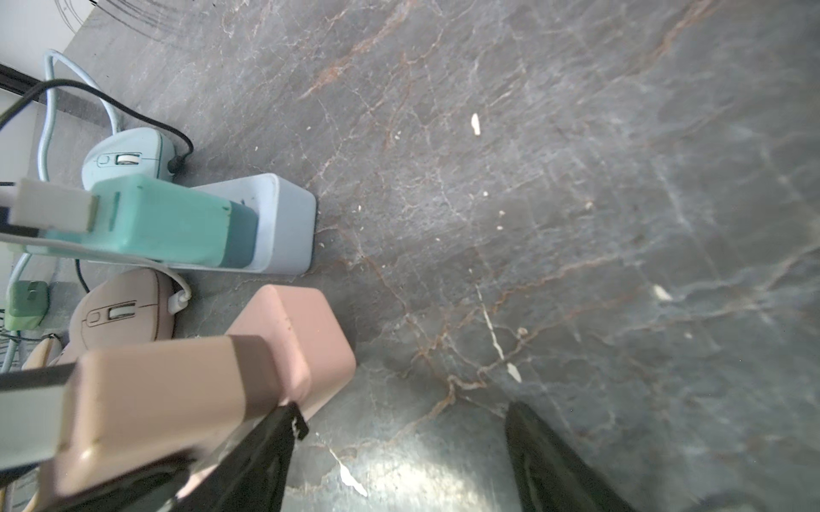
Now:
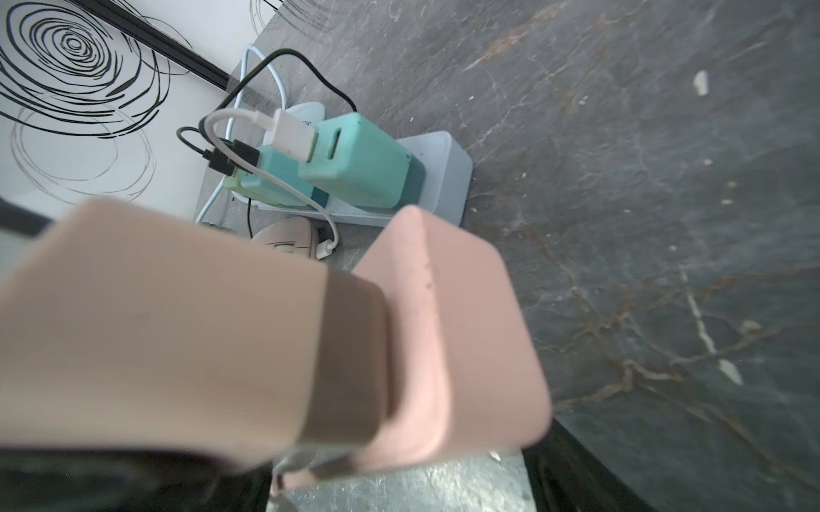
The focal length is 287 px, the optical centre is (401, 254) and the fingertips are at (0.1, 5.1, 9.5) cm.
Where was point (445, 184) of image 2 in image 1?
[278, 231]
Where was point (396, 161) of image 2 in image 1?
[209, 217]
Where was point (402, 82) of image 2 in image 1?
[243, 106]
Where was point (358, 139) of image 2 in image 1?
[140, 207]
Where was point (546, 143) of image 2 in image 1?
[374, 176]
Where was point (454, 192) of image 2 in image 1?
[295, 235]
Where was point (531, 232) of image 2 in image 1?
[370, 264]
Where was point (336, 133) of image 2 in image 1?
[115, 198]
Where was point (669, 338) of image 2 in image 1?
[475, 350]
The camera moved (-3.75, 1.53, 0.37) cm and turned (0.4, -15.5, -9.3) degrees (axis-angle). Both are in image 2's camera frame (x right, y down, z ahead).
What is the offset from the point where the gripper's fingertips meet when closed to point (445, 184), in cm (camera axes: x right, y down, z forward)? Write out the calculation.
In image 1: (278, 231)
Lens distortion: small
Corrected for the turn = (278, 231) rotated by (-0.4, 15.5, 9.3) degrees = (367, 222)
Shift in x = 367 - 445 = -78 px
Pixels from centre = 367 - 401 = -34 px
Depth = (focal length · move right - pixels from centre · move ahead) / shift = (287 · (-3.75) - (-34) · 0.37) / (-78) = (-1076.25 - (-12.58)) / (-78) = -1063.67 / (-78) = 13.6 cm
Right of the camera ≈ 2.1 cm
Down from the camera ≈ -3.1 cm
Offset = (right, down, depth) - fingertips = (2.1, -3.1, 13.6) - (0.1, 5.1, 9.5) = (2.0, -8.2, 4.1) cm
Would the fingertips close on that exact spot? no
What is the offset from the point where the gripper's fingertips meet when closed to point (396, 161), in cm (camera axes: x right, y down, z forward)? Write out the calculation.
In image 1: (209, 217)
Lens distortion: small
Corrected for the turn = (209, 217) rotated by (-0.4, 15.5, 9.3) degrees = (313, 202)
Shift in x = 313 - 396 = -83 px
Pixels from centre = 313 - 401 = -88 px
Depth = (focal length · move right - pixels from centre · move ahead) / shift = (287 · (-3.75) - (-88) · 0.37) / (-83) = (-1076.25 - (-32.56)) / (-83) = -1043.69 / (-83) = 12.6 cm
Right of the camera ≈ -0.2 cm
Down from the camera ≈ -3.8 cm
Offset = (right, down, depth) - fingertips = (-0.2, -3.8, 12.6) - (0.1, 5.1, 9.5) = (-0.3, -8.9, 3.1) cm
Would the fingertips close on that exact spot? no
